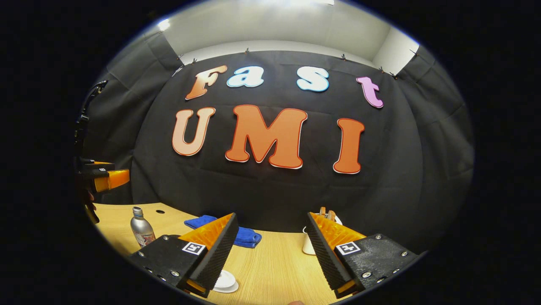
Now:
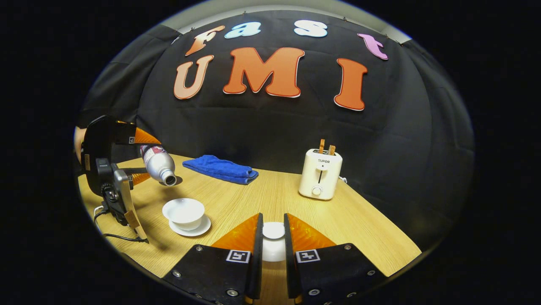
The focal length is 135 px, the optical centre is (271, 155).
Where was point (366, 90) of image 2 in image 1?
[363, 149]
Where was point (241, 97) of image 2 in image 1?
[244, 165]
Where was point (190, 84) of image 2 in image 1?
[190, 139]
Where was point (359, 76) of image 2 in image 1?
[357, 136]
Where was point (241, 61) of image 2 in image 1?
[244, 123]
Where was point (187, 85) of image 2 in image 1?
[186, 140]
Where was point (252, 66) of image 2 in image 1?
[255, 131]
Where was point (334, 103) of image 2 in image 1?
[333, 170]
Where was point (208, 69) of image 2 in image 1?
[209, 126]
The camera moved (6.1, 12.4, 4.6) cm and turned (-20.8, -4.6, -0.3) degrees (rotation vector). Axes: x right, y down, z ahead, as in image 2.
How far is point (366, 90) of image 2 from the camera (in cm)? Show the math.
Match in image 1: (363, 149)
Lens distortion: too large to triangulate
Depth by eye: about 43.3 cm
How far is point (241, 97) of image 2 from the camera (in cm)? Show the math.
Match in image 1: (244, 165)
Lens distortion: too large to triangulate
Depth by eye: about 57.1 cm
